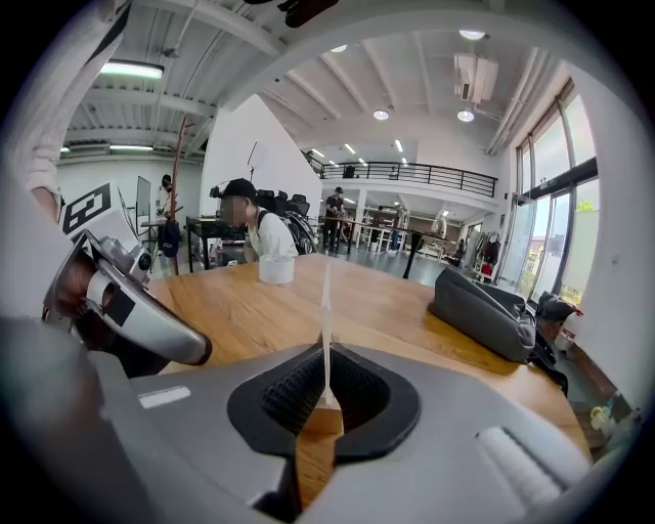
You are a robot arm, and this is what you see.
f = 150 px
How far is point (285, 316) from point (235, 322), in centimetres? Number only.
9.4
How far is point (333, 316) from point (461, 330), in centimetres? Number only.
33.4
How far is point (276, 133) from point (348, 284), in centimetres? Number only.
398.6
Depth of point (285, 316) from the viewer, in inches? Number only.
11.5
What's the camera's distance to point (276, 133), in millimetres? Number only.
2805
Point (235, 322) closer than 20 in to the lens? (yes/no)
yes
